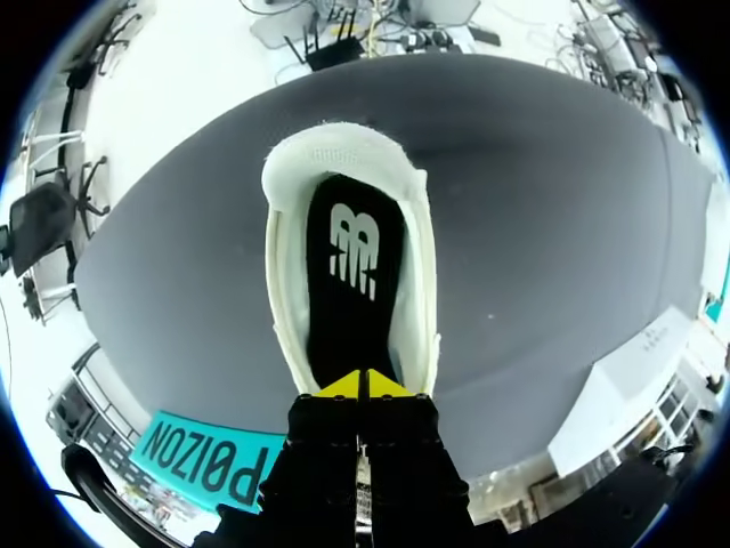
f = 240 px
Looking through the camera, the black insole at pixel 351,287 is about 147 millimetres away.
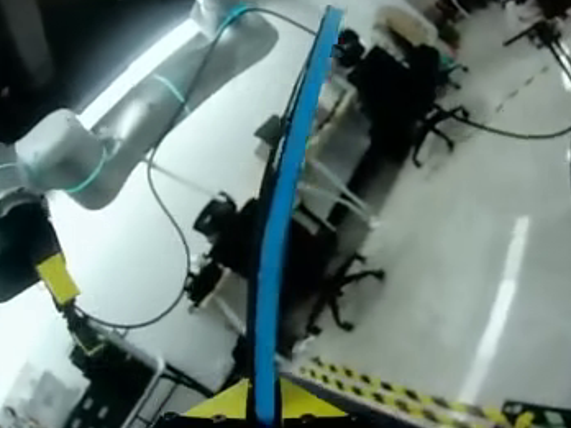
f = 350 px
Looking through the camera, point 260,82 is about 3595 millimetres away.
